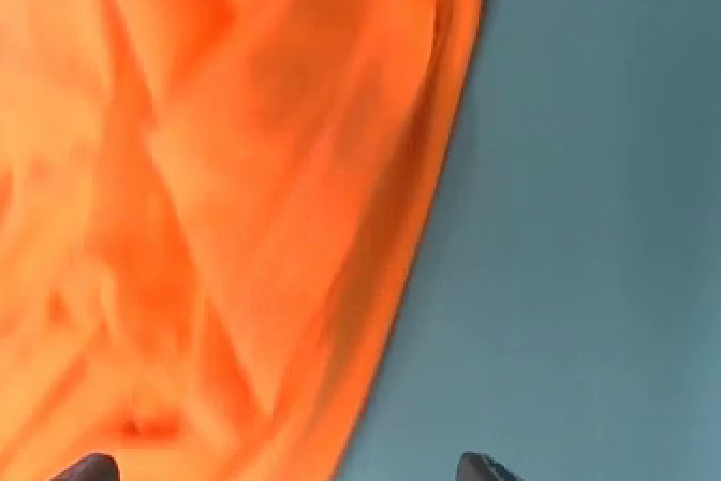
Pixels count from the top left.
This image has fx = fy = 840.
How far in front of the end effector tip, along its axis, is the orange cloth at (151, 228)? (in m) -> Around 0.108 m to go.
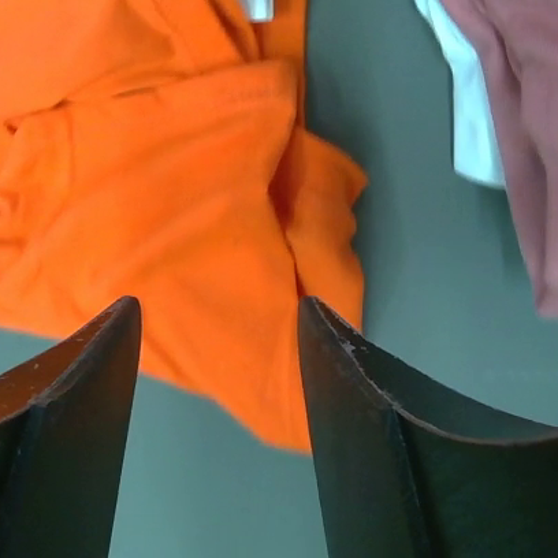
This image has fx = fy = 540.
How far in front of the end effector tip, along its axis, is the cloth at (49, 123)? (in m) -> Around 0.121 m to go.
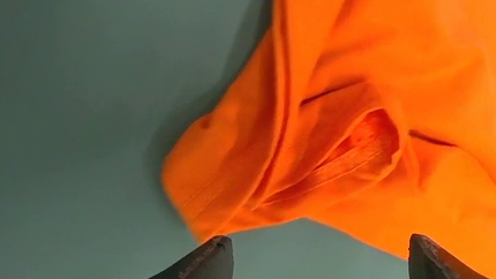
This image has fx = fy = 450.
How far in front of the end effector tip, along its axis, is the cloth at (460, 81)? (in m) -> Around 0.124 m to go.
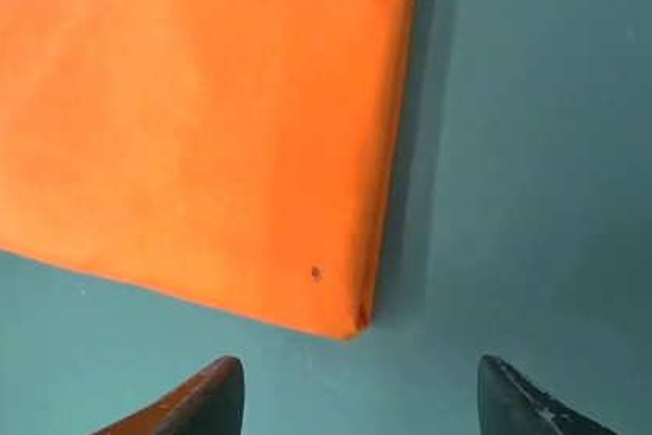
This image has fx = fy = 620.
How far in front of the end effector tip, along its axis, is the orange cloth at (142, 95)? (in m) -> Around 0.080 m to go.
